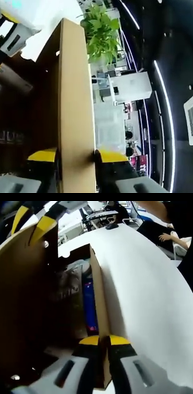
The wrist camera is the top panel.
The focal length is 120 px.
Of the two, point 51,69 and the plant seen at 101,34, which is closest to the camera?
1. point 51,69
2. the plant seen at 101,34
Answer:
1. point 51,69
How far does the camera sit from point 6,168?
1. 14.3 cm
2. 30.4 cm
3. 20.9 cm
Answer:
1. 14.3 cm
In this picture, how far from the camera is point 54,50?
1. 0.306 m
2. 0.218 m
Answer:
2. 0.218 m
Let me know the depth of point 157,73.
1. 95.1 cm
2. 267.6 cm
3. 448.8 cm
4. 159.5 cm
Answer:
3. 448.8 cm
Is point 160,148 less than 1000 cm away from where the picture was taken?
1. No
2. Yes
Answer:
2. Yes
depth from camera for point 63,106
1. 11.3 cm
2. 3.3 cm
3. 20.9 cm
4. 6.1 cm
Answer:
1. 11.3 cm
